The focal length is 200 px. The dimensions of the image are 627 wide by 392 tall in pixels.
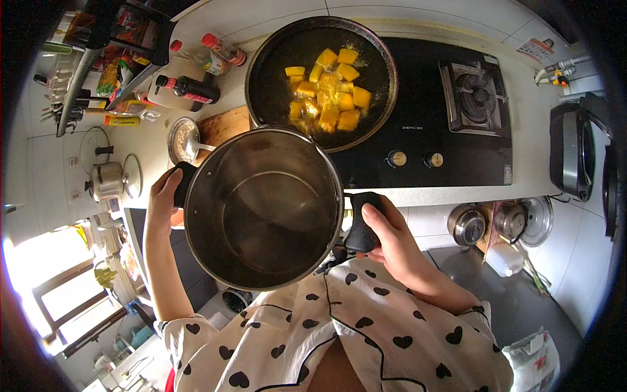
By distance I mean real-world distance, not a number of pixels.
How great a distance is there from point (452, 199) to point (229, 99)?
0.749 meters

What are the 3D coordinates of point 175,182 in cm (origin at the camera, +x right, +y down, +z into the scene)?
(-21.6, -1.3, 27.2)

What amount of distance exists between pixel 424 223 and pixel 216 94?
1.337m

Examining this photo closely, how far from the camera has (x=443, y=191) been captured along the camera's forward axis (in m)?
0.473

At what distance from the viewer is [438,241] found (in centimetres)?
108.0

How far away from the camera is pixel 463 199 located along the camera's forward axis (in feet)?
1.491

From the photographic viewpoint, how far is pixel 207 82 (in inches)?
21.49

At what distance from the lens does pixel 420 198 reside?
49.0 cm

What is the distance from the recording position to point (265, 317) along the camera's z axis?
0.229 meters

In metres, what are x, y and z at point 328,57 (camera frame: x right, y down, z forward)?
(0.041, -0.279, 0.350)

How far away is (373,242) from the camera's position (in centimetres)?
23.0

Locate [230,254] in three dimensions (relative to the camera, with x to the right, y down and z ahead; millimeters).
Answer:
(-160, 130, 374)

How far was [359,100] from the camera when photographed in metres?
0.357

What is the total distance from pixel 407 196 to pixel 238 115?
54.1 cm

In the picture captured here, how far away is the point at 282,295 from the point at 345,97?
370mm

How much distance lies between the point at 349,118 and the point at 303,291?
33.6cm

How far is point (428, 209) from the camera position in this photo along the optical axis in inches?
46.63
